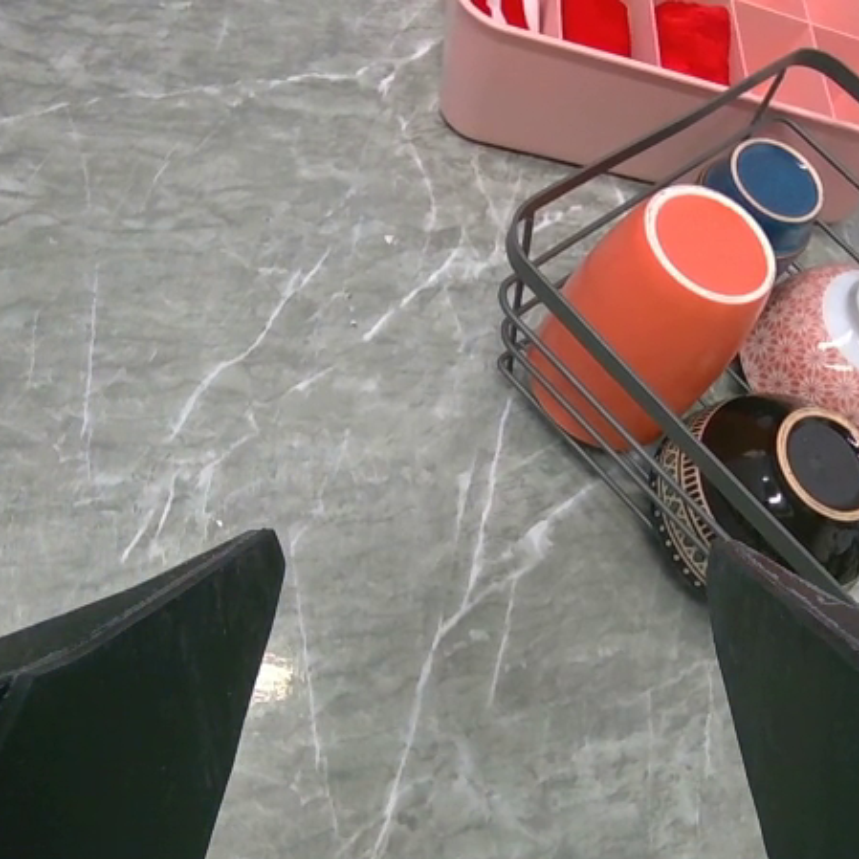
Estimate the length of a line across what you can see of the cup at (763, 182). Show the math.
Real span ~ 5.6 cm
Edge pixels: (735, 149), (810, 238)
Apparent span = sqrt((810 - 735)**2 + (238 - 149)**2) = 116 px
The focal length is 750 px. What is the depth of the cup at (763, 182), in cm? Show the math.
Depth = focal length * real span / apparent span = 750 * 5.6 / 116 = 36.2 cm
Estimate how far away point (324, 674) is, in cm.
30.6
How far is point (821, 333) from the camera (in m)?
0.377
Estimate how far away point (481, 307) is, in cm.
40.3
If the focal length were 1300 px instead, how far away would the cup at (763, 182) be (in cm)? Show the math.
Depth = focal length * real span / apparent span = 1300 * 5.6 / 116 = 62.8 cm
